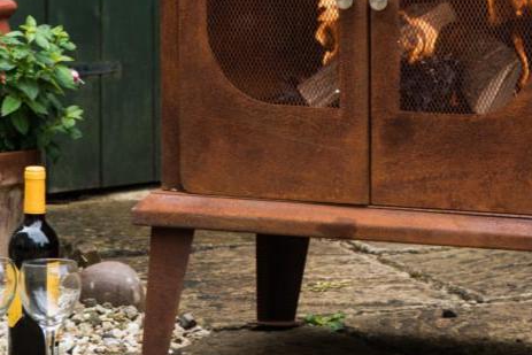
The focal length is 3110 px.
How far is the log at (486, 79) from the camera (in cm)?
539.9
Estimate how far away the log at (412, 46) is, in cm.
542.5
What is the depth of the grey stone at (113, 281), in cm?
626.4
